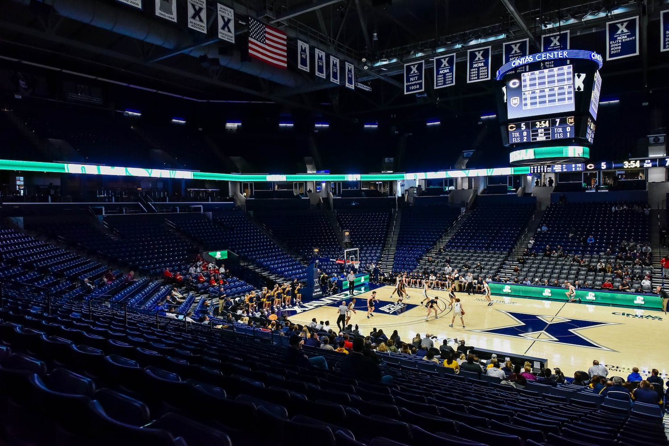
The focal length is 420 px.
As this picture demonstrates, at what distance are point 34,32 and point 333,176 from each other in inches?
1050

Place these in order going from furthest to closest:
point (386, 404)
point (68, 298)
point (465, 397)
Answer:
point (68, 298), point (465, 397), point (386, 404)

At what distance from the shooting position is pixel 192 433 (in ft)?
5.67

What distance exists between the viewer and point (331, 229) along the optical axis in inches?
1495

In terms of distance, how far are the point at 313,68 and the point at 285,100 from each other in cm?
912

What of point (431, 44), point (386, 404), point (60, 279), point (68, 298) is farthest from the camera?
point (431, 44)

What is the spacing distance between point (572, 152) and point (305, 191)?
29.5 m

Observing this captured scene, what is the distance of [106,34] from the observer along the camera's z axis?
25828 millimetres

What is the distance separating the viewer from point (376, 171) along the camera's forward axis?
141 ft

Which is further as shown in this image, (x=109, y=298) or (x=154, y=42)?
(x=154, y=42)

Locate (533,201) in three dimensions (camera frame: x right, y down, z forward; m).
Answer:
(16.93, -1.84, 35.84)

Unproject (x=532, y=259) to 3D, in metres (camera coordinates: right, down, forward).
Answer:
(13.39, 2.46, 28.48)

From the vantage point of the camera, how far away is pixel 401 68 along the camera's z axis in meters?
27.4

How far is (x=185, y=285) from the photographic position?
22.4 m

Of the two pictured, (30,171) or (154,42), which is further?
(30,171)

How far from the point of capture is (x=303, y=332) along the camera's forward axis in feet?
45.0

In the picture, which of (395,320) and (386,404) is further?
(395,320)

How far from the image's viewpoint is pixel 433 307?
2100cm

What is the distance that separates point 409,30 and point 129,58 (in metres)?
16.5

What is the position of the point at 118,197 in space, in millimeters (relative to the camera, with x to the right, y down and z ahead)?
(-15865, -1854, 31016)

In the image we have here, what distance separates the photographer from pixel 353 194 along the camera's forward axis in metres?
43.4

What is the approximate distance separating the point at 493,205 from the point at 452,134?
10276mm

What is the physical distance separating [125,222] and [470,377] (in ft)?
82.9
